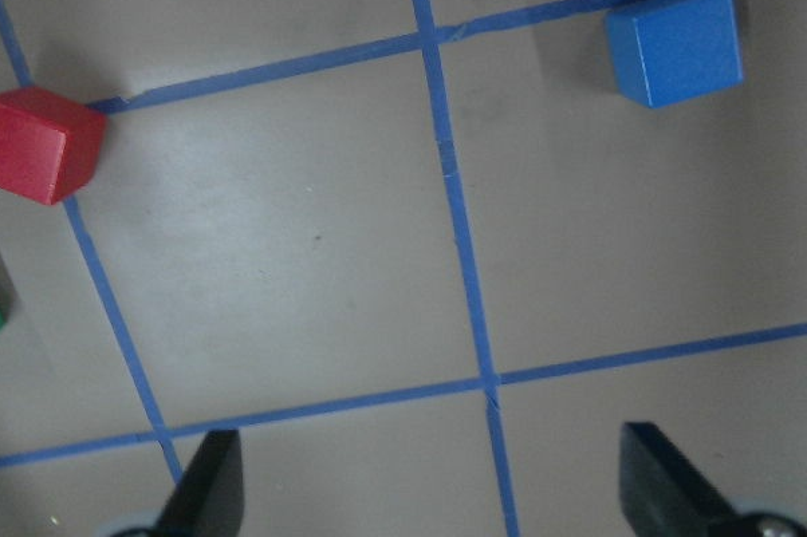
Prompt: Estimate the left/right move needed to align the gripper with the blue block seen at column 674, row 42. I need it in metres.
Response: 0.137 meters right

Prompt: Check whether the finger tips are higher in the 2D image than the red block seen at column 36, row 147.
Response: no

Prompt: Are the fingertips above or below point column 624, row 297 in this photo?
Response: below

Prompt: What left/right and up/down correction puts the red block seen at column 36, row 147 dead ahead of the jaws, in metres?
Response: 0.204 meters left / 0.079 meters up

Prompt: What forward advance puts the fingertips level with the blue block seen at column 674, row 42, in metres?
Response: 0.168 meters

